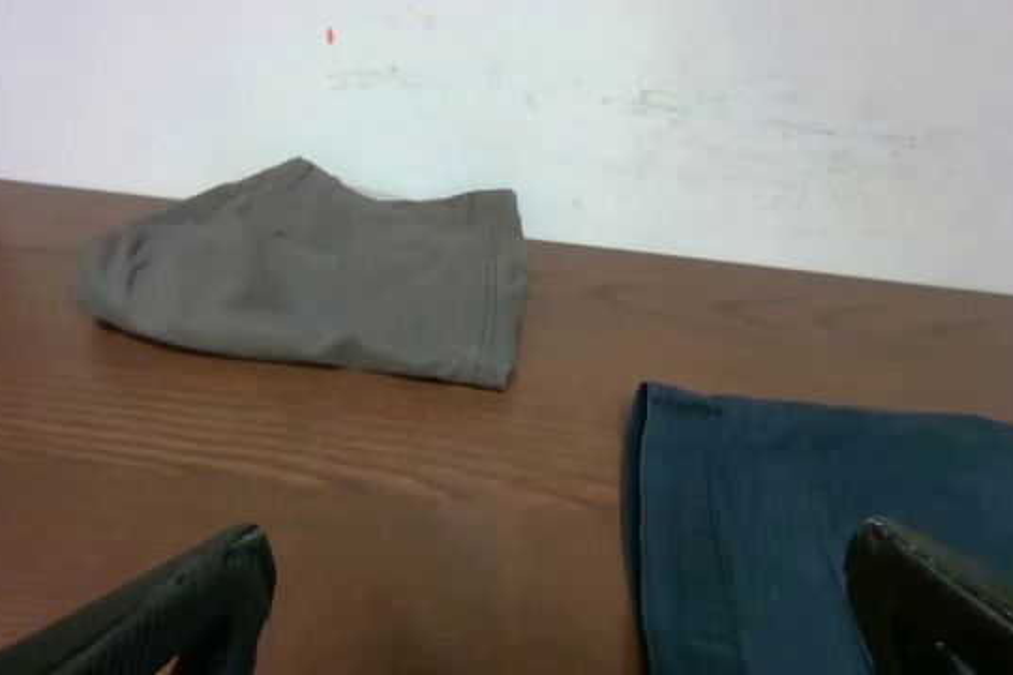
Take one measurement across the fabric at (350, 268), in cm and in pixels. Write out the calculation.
Actual size ~ 28.6 cm
Endpoints: (100, 238), (526, 289)
Apparent size = sqrt((526 - 100)**2 + (289 - 238)**2) = 429 px
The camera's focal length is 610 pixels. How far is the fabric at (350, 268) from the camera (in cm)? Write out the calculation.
Depth = focal length * actual size / apparent size = 610 * 28.6 / 429 = 40.7 cm
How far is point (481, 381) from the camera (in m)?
0.394
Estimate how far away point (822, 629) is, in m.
0.264
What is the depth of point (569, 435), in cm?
36.8
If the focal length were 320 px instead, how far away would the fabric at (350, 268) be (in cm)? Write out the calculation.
Depth = focal length * actual size / apparent size = 320 * 28.6 / 429 = 21.3 cm
